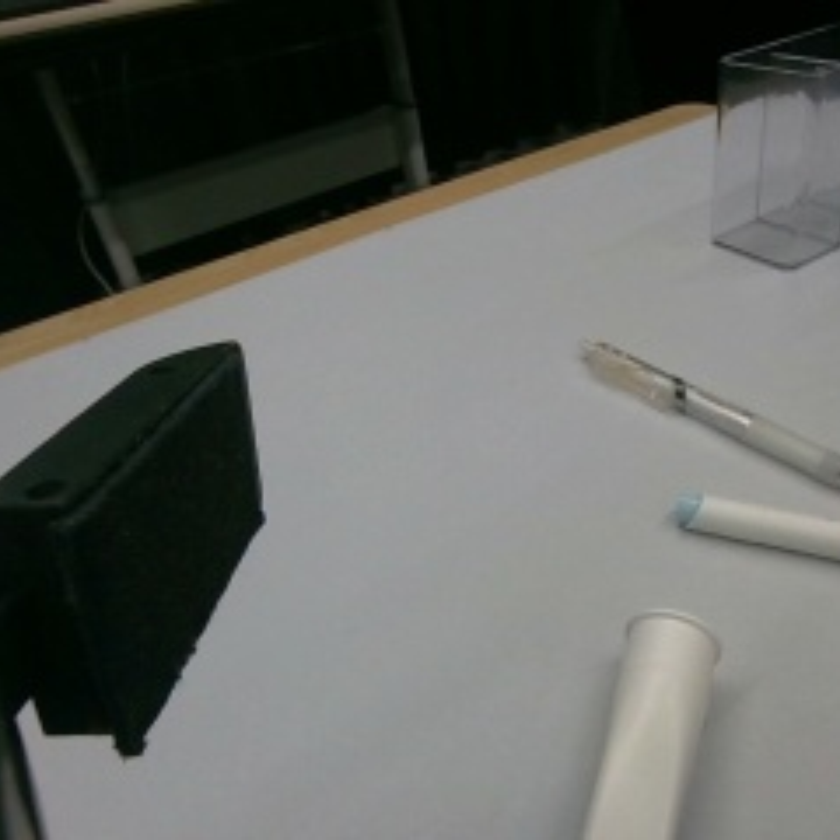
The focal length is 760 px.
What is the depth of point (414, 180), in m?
1.950
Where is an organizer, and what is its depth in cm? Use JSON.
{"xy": [834, 96], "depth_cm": 37.3}
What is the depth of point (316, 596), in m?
0.260
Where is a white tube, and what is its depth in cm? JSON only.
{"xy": [663, 687], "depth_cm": 19.2}
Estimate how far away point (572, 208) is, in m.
0.521
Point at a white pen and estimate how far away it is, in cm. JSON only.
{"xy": [624, 372], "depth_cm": 34.1}
